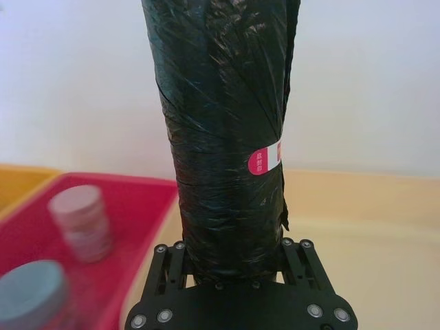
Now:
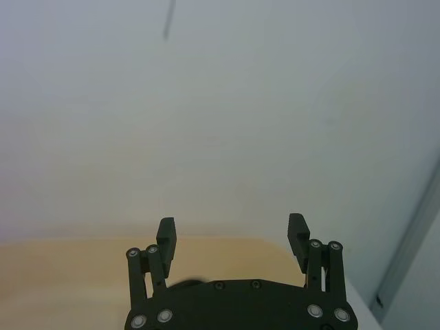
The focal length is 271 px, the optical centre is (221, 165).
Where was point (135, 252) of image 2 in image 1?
on the gripper
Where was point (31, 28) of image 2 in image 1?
out of view
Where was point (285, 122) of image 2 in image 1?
out of view
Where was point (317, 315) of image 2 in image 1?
on the gripper
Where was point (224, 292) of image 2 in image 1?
on the gripper
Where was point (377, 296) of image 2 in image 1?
out of view
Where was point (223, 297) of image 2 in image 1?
on the gripper
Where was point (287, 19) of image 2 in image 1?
out of view
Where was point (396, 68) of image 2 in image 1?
out of view
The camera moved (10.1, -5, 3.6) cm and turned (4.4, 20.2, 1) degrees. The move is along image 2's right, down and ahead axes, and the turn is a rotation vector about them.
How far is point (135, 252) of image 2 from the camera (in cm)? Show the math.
Match in image 1: it moves with the camera, so can't triangulate
Estimated depth ≈ 14.8 cm
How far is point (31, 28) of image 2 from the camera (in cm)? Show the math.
Match in image 1: out of view, so can't triangulate
Estimated depth ≈ 26.7 cm
